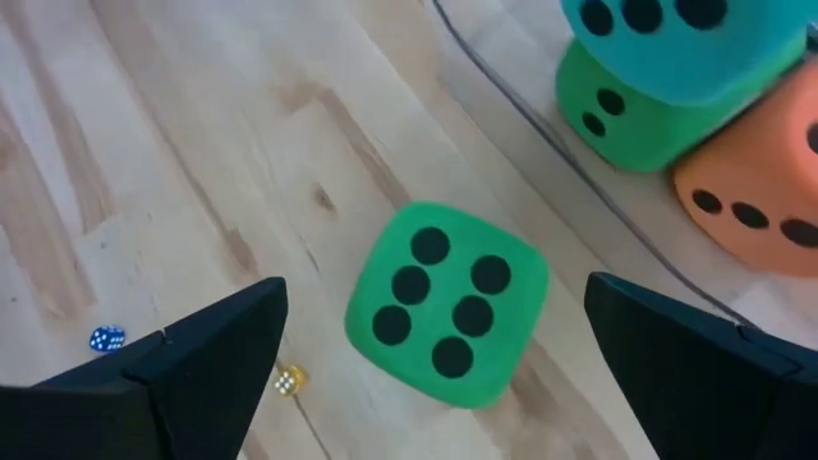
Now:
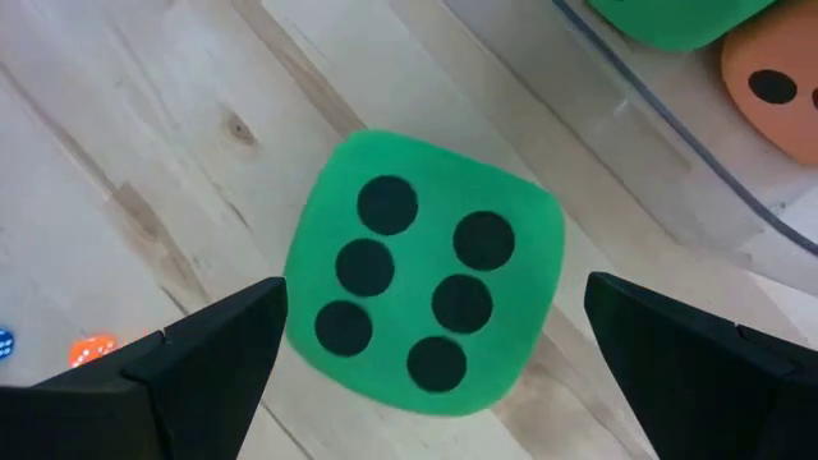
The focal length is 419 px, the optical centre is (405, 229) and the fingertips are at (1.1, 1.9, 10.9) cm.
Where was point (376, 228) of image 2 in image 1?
[421, 259]
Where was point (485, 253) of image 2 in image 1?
[491, 283]
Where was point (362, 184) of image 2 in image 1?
[415, 231]
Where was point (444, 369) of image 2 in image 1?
[457, 361]
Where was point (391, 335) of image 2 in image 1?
[423, 332]
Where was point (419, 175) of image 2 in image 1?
[452, 229]
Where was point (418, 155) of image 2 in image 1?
[452, 217]
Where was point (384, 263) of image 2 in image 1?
[423, 283]
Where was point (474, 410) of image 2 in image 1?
[475, 404]
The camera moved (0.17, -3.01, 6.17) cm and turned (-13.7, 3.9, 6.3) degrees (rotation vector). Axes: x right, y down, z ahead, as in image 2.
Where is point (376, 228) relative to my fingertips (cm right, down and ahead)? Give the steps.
In image 1: (421, 259)
Lens distortion: small
Corrected for the turn = (421, 259) rotated by (13.7, -3.9, -6.3) degrees = (390, 158)
Disparity in y = 158 - 228 = -70 px
Pixels from centre = 158 - 229 = -71 px
Depth = (focal length · move down - pixels from centre · move ahead) / disparity = (419 · (-3.01) - (-71) · 6.17) / (-70) = (-1261.19 - (-438.07)) / (-70) = -823.12 / (-70) = 11.8 cm
Right of the camera = (x - centre x) · depth / focal length = (376 - 405) · 11.8 / 419 = -0.8 cm
Down from the camera = (y - centre y) · depth / focal length = (228 - 229) · 11.8 / 419 = 0.0 cm
Offset = (right, down, depth) - fingertips = (-0.8, 0.0, 11.8) - (1.1, 1.9, 10.9) = (-1.9, -1.9, 0.9) cm
Would closing now pinch that exact spot? maybe
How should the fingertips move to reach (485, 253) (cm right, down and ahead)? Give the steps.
In image 1: (491, 283)
Lens distortion: small
Corrected for the turn = (491, 283) rotated by (13.7, -3.9, -6.3) degrees = (461, 174)
Disparity in y = 174 - 253 = -79 px
Pixels from centre = 174 - 229 = -55 px
Depth = (focal length · move down - pixels from centre · move ahead) / disparity = (419 · (-3.01) - (-55) · 6.17) / (-79) = (-1261.19 - (-339.35)) / (-79) = -921.84 / (-79) = 11.7 cm
Right of the camera = (x - centre x) · depth / focal length = (485 - 405) · 11.7 / 419 = 2.2 cm
Down from the camera = (y - centre y) · depth / focal length = (253 - 229) · 11.7 / 419 = 0.7 cm
Offset = (right, down, depth) - fingertips = (2.2, 0.7, 11.7) - (1.1, 1.9, 10.9) = (1.1, -1.2, 0.8) cm
Would closing now pinch that exact spot? maybe
